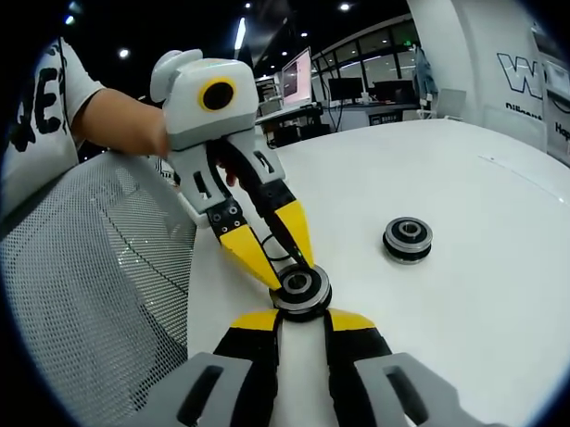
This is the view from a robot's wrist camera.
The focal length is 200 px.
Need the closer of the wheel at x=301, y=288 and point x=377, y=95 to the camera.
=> the wheel at x=301, y=288
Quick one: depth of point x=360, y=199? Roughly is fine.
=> 23 cm
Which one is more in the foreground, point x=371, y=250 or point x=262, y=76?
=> point x=371, y=250
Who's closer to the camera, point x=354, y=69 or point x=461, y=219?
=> point x=461, y=219
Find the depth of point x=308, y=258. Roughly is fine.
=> 13 cm
